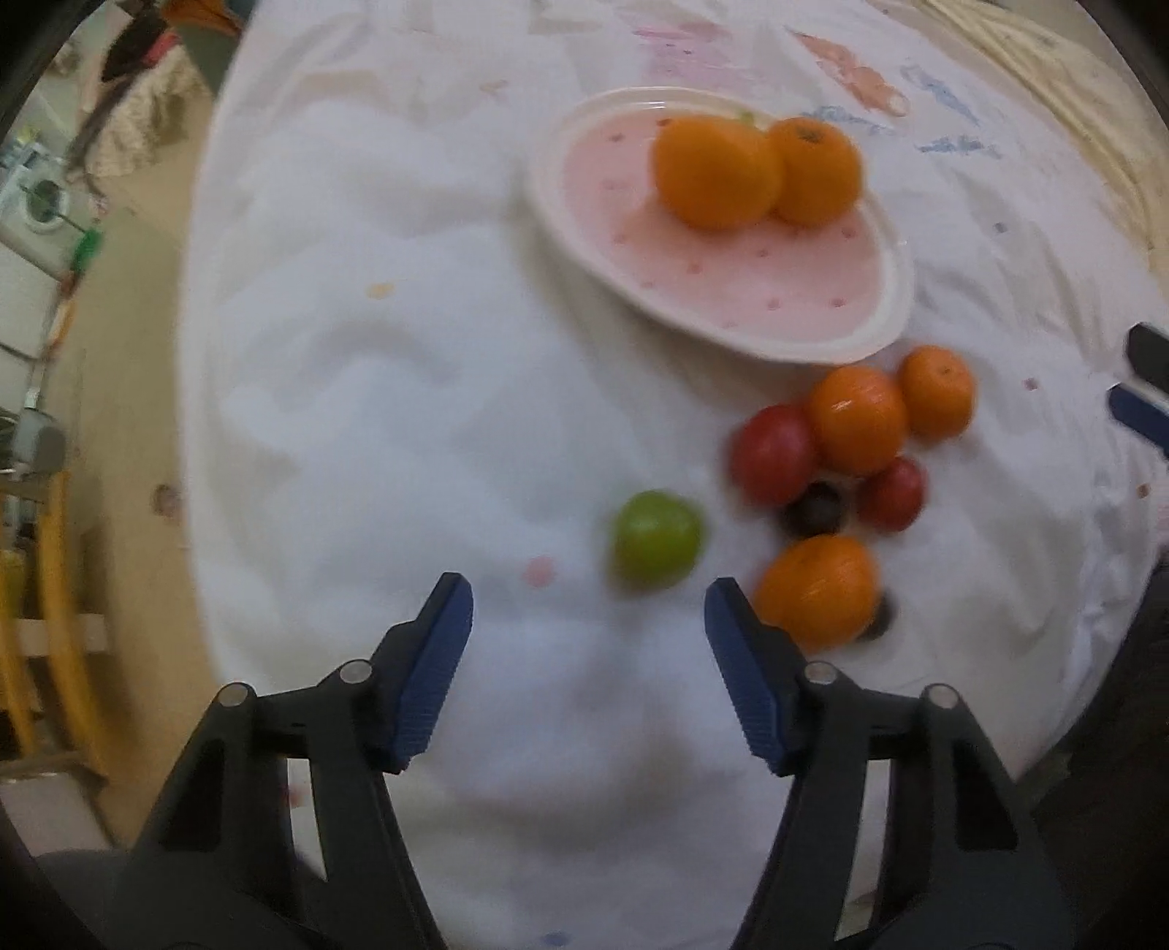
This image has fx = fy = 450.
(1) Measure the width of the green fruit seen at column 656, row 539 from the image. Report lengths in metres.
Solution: 0.031 m.
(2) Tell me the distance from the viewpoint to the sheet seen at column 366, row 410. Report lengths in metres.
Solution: 0.149 m.
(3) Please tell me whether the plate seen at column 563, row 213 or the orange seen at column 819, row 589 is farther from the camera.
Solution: The plate.
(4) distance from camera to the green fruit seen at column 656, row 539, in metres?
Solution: 0.135 m.
